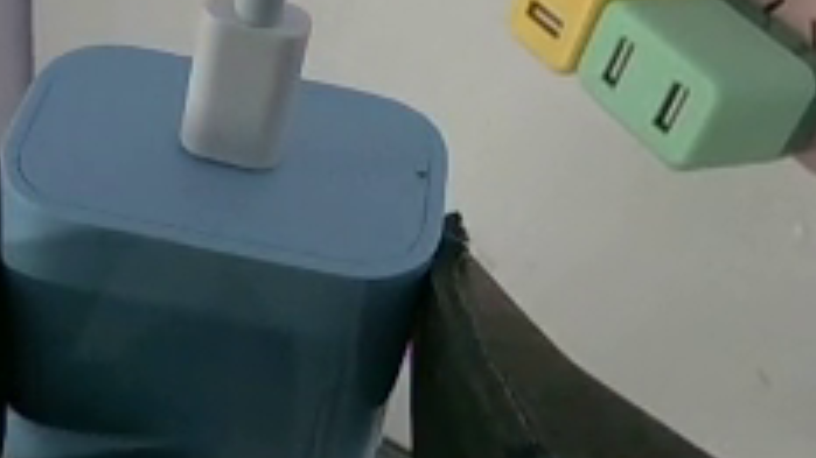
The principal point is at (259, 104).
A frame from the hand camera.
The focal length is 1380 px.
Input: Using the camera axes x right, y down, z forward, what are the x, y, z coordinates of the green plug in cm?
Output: (9.5, -0.6, 29.9)
